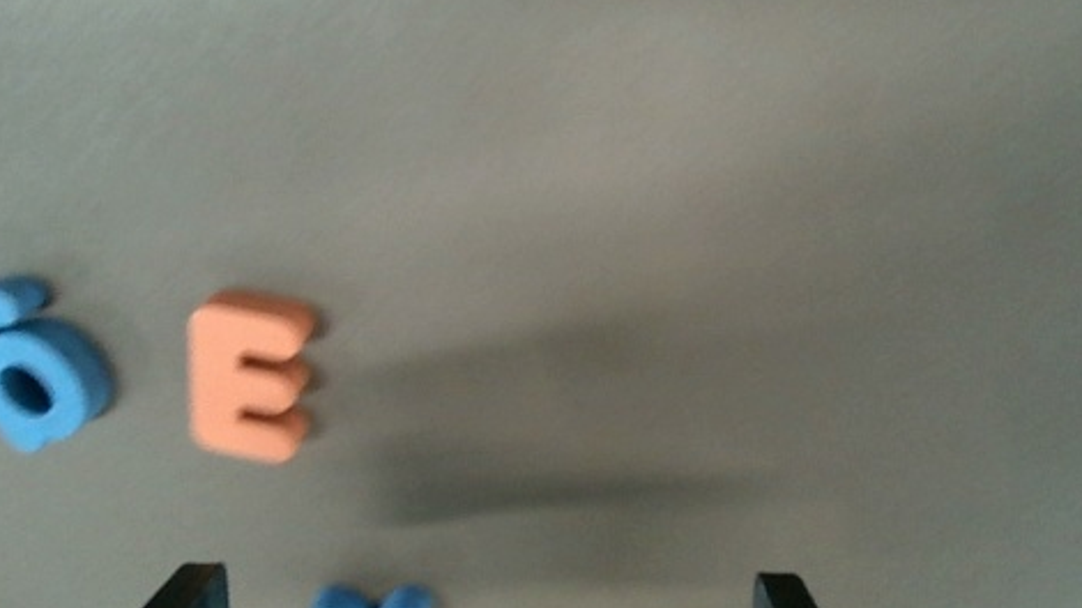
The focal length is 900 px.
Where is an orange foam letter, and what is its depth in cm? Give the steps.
Pixel: (247, 337)
Edges: (190, 372), (307, 380)
Span in the image = sqrt((307 - 190)^2 + (380 - 372)^2) = 117 px
Physical span: about 2.2 cm
Depth = focal length * physical span / span in the image = 900 * 2.2 / 117 = 16.9 cm
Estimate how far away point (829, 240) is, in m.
0.150
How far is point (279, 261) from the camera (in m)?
0.163
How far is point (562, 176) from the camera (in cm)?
15.0
